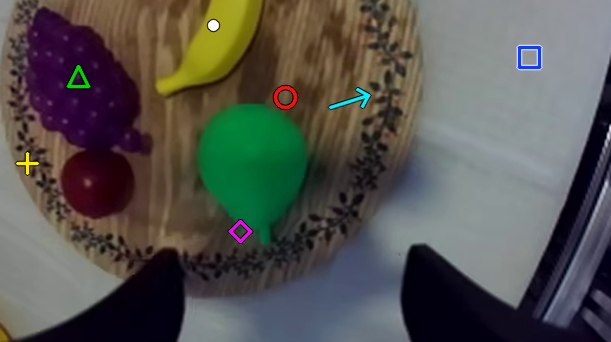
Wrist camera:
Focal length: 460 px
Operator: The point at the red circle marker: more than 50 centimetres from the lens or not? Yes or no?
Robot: no
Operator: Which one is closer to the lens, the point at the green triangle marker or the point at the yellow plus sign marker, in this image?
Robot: the point at the green triangle marker
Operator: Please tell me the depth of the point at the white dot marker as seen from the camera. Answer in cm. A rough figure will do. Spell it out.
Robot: twenty-nine centimetres
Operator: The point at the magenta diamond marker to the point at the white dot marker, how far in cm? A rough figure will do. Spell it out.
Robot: fifteen centimetres
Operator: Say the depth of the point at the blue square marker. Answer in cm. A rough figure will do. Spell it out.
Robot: thirty centimetres
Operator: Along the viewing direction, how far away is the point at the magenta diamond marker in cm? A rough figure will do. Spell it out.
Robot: thirty-three centimetres
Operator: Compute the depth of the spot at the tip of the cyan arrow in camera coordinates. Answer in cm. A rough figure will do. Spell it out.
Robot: thirty-one centimetres
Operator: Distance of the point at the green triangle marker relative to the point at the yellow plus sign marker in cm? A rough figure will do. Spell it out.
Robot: eleven centimetres
